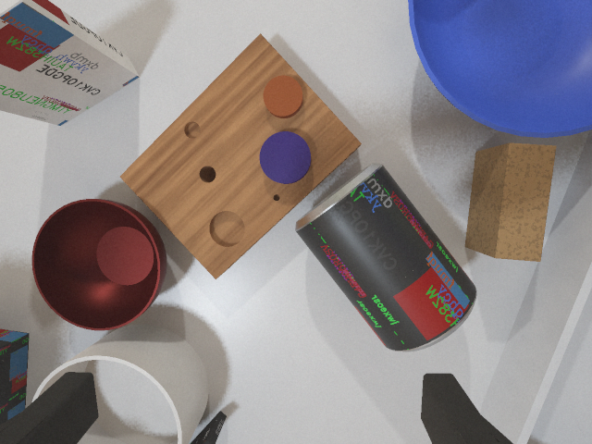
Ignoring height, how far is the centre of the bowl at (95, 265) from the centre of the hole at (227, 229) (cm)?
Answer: 9.6
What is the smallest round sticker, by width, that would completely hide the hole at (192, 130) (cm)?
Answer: 1.2
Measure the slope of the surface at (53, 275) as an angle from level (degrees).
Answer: 74
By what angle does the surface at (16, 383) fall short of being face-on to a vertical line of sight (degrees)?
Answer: 90
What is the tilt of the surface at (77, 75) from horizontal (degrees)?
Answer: 90
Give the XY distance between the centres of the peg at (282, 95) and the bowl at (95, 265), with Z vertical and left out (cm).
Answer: 18.0
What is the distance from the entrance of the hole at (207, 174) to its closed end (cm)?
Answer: 2.3
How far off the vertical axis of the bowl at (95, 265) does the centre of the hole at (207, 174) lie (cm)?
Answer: 10.3
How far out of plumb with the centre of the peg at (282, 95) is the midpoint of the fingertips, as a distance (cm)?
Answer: 12.9
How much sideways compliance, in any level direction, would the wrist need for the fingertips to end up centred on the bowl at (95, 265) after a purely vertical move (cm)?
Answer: 14.2
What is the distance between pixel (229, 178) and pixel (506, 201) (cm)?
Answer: 18.7
